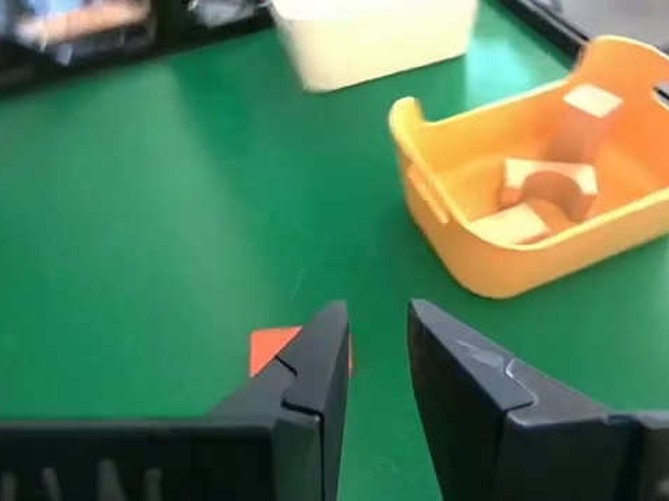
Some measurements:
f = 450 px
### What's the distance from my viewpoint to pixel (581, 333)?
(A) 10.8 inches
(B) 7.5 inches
(A)

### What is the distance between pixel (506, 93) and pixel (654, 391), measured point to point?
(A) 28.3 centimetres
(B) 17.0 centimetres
(A)

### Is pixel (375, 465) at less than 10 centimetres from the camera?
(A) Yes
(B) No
(B)

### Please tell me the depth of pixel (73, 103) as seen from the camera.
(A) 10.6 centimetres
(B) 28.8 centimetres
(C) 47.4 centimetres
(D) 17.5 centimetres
(C)

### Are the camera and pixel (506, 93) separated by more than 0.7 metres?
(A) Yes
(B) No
(B)

